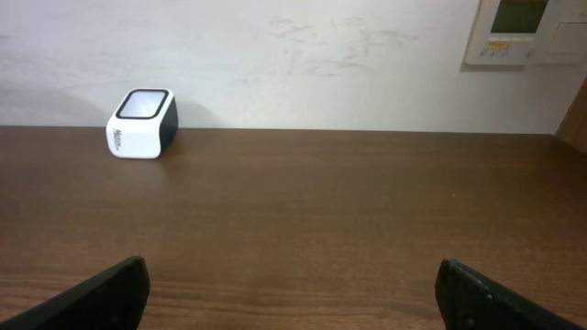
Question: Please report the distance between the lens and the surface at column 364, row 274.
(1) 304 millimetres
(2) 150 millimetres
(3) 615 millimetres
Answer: 1

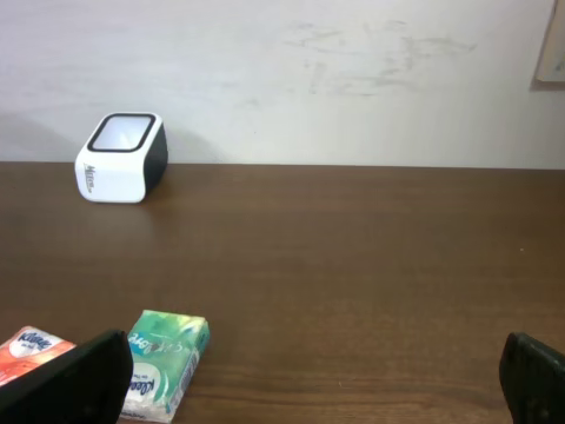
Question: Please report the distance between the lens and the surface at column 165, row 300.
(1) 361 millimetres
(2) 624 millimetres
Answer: 1

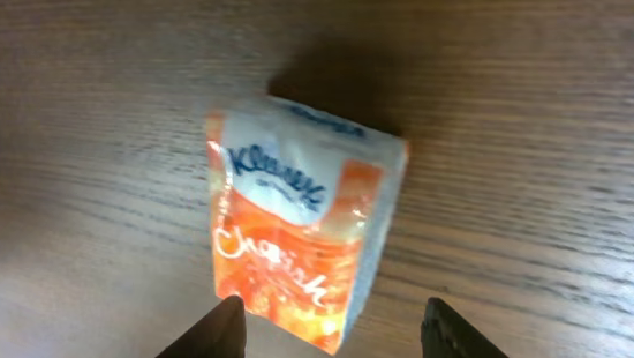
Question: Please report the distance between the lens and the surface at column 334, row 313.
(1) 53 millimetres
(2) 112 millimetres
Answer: 2

